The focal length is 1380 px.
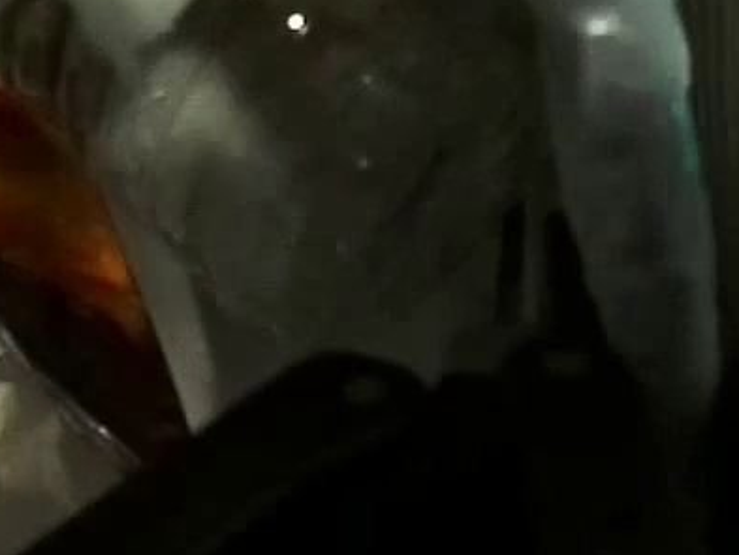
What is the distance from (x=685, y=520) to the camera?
0.10 metres

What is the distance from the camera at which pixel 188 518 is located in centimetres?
10.5

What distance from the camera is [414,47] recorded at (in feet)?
0.50

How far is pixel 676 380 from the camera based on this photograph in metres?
0.14
